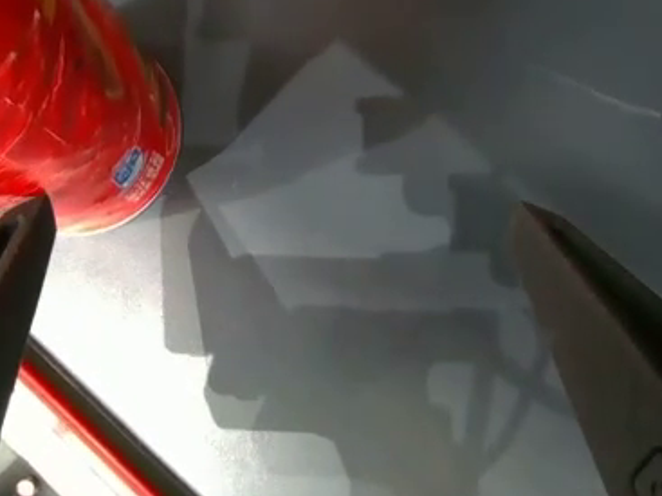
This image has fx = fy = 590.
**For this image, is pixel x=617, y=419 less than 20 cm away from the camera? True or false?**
True.

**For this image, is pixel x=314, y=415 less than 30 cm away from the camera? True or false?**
True.

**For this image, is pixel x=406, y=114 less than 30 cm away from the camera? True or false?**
True.

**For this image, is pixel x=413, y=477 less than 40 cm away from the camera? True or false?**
True.

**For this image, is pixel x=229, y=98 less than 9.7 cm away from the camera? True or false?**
False.

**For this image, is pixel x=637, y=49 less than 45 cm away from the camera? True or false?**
True.

